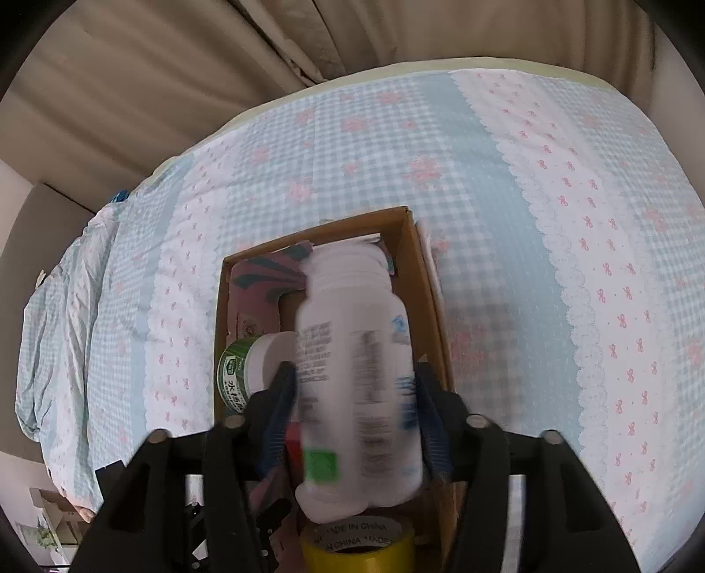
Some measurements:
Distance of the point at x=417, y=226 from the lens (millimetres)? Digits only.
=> 180
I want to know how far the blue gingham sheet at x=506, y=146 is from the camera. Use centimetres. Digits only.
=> 27
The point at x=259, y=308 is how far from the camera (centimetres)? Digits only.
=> 25
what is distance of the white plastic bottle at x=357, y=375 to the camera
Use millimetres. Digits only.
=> 88
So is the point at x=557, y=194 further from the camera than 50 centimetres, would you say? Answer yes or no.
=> No
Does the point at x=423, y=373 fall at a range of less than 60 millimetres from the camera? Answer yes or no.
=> No
